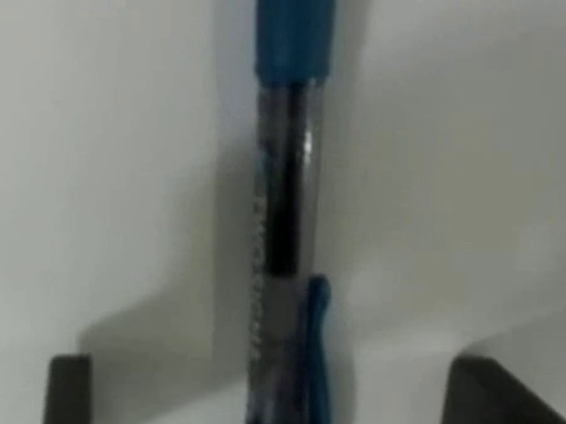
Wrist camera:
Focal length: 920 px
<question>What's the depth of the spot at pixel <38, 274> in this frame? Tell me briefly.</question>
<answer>It's about 15.2 cm away.</answer>
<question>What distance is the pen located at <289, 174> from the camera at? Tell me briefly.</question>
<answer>That's 14.6 cm.</answer>
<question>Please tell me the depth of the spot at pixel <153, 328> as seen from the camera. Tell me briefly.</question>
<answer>Somewhere near 15.6 cm.</answer>
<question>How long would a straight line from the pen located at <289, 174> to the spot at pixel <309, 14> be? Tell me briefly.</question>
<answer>My estimate is 2.4 cm.</answer>
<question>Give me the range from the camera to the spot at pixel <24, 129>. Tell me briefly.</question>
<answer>That's 14.5 cm.</answer>
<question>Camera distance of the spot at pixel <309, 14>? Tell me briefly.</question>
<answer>The spot at pixel <309, 14> sits about 13.9 cm away.</answer>
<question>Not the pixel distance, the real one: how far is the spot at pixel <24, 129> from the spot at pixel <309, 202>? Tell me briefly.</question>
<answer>That's roughly 4.7 cm.</answer>
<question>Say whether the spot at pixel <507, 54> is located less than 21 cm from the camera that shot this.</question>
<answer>yes</answer>
